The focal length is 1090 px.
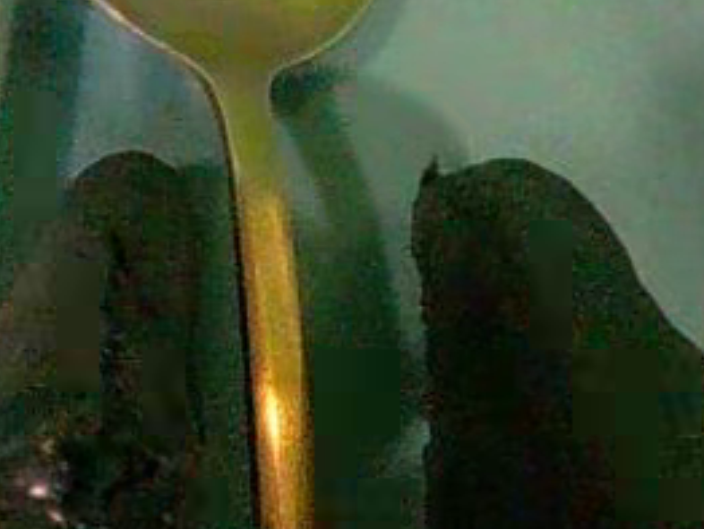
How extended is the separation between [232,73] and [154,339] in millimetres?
39

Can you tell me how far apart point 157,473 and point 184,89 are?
0.05 m

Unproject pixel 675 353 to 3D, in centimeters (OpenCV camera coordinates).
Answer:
(2.1, 0.6, 7.7)

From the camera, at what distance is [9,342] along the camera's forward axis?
7.3 cm

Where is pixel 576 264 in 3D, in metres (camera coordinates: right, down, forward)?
(0.016, 0.000, 0.082)

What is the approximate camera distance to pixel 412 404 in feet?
0.36

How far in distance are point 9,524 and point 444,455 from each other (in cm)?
3.6

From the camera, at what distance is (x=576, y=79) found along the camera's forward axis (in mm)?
119

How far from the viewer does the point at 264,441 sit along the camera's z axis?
0.300ft

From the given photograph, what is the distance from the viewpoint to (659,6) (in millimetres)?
121

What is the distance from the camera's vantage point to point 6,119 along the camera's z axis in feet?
0.33

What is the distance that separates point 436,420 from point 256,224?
0.078 feet

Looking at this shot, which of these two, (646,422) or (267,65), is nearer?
(646,422)

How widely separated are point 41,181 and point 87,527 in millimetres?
45

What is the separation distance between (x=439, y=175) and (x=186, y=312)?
0.132 feet

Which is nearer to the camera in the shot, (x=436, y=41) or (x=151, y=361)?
(x=151, y=361)

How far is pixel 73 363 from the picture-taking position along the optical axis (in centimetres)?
6.9

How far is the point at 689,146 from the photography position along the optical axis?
0.393 ft

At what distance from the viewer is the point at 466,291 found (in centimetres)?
8.7

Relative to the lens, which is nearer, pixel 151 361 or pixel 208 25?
pixel 151 361

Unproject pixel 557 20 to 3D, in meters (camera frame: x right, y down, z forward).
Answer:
(0.022, -0.027, 0.120)
